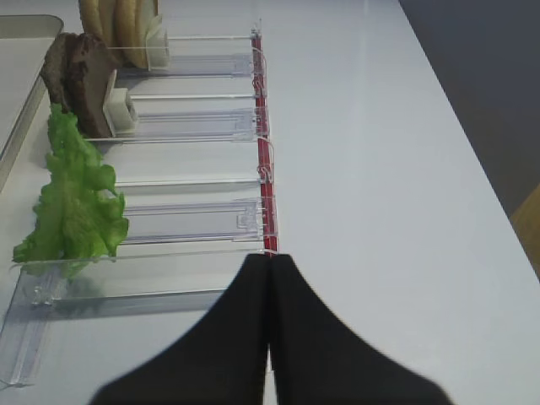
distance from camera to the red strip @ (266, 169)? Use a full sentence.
The z-distance from the camera to the red strip @ (266, 169) is 14.5 inches.
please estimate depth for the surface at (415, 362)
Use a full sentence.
Judging by eye, the surface at (415, 362) is 11.2 inches from the camera.
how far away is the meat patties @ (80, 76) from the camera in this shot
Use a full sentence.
The camera is separated from the meat patties @ (80, 76) by 12.9 inches.
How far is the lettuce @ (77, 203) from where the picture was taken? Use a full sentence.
Judging by eye, the lettuce @ (77, 203) is 10.5 inches from the camera.
